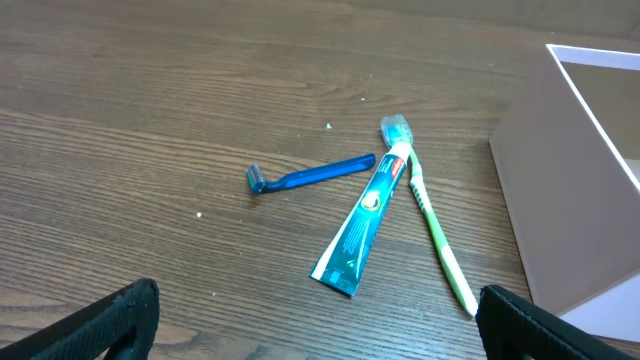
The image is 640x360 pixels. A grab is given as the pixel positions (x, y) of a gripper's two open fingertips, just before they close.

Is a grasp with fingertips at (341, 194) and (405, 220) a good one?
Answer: Yes

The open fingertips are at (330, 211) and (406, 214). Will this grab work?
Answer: Yes

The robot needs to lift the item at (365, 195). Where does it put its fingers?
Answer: [[358, 180], [407, 197]]

